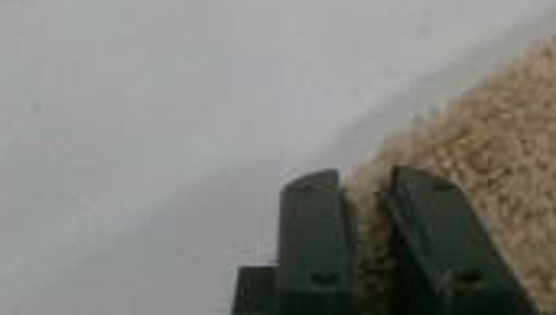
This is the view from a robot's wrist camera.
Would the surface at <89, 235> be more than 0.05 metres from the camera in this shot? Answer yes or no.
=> Yes.
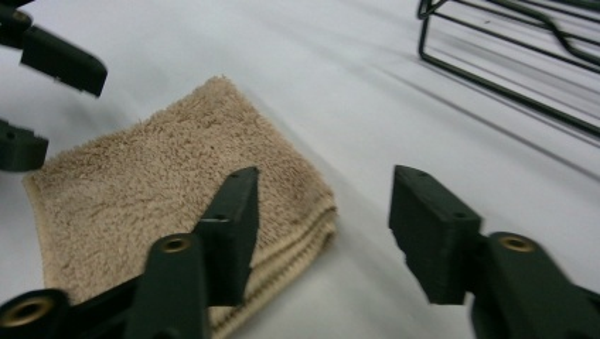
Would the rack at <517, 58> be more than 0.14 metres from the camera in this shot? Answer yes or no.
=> Yes.
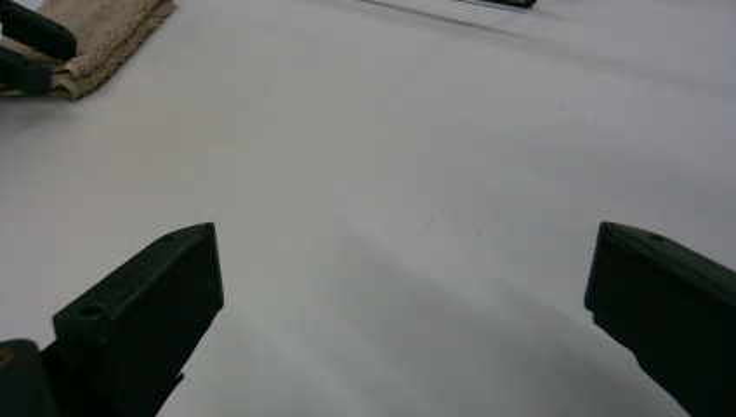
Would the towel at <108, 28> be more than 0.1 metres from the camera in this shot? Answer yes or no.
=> Yes.
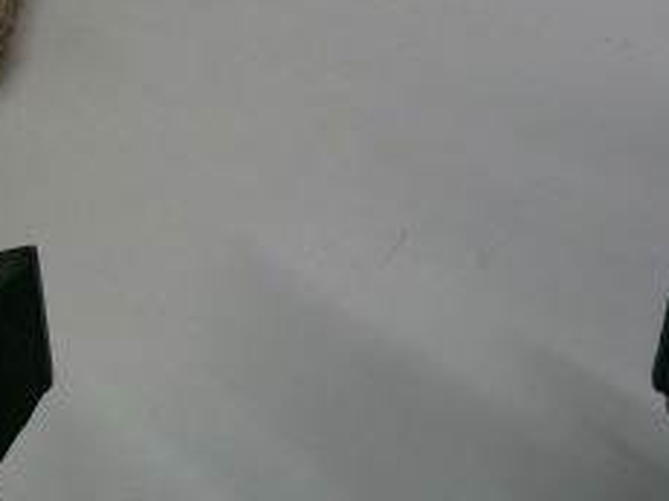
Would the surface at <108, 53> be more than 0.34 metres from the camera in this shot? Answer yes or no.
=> No.
